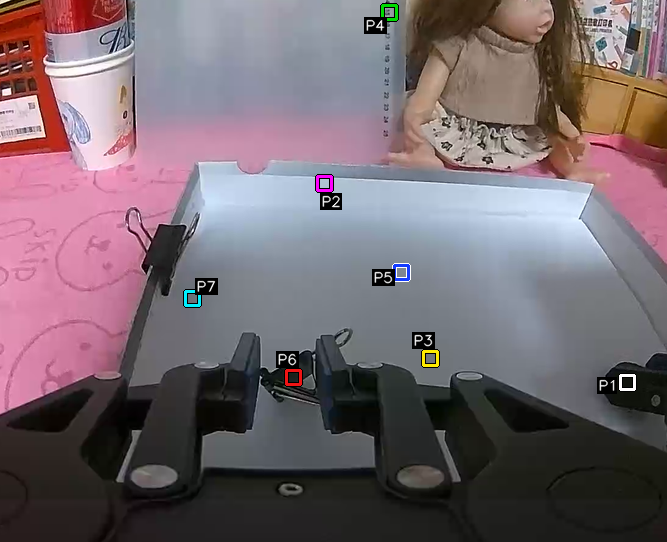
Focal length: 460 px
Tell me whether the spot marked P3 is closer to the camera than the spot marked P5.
Yep
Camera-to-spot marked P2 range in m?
0.294
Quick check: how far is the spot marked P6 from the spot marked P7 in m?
0.080
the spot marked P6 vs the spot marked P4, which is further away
spot marked P4
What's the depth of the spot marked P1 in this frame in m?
0.190
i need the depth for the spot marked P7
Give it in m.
0.227
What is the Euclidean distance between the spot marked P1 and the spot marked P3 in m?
0.106
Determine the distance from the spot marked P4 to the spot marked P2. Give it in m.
0.165
